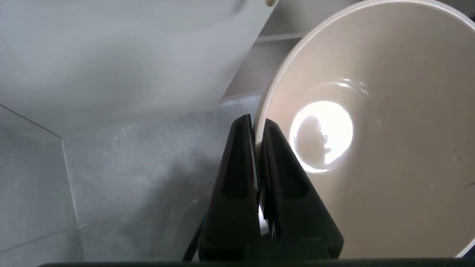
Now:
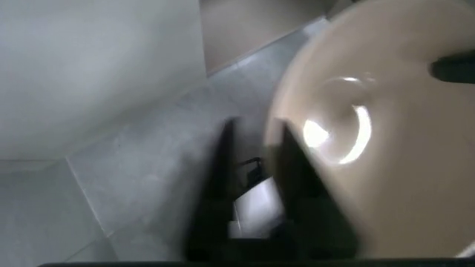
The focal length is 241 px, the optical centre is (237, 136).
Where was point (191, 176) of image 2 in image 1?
[177, 186]
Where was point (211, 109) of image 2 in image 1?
[210, 131]
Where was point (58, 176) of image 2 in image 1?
[54, 155]
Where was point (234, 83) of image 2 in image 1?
[233, 114]
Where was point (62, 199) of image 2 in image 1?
[54, 177]
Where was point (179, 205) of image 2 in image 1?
[160, 211]
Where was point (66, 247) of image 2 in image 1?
[49, 223]
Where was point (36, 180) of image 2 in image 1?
[40, 152]
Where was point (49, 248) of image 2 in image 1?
[38, 219]
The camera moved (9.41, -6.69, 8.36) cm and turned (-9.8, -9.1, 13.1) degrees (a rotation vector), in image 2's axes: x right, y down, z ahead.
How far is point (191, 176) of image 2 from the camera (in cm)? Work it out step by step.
In image 1: (177, 186)
Lens distortion: small
Corrected for the turn = (177, 186) rotated by (9.8, 9.1, -13.1) degrees = (225, 151)
Parallax in x = 225 - 191 = 34 px
Pixels from centre = 225 - 237 = -12 px
Depth = (focal length · move right - pixels from centre · move ahead) / parallax = (241 · 9.41 - (-12) · 8.36) / 34 = (2267.81 - (-100.32)) / 34 = 2368.13 / 34 = 69.7 cm
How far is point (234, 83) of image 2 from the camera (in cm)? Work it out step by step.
In image 1: (233, 114)
Lens distortion: small
Corrected for the turn = (233, 114) rotated by (9.8, 9.1, -13.1) degrees = (262, 68)
Parallax in x = 262 - 234 = 28 px
Pixels from centre = 262 - 237 = 25 px
Depth = (focal length · move right - pixels from centre · move ahead) / parallax = (241 · 9.41 - 25 · 8.36) / 28 = (2267.81 - 209) / 28 = 2058.81 / 28 = 73.5 cm
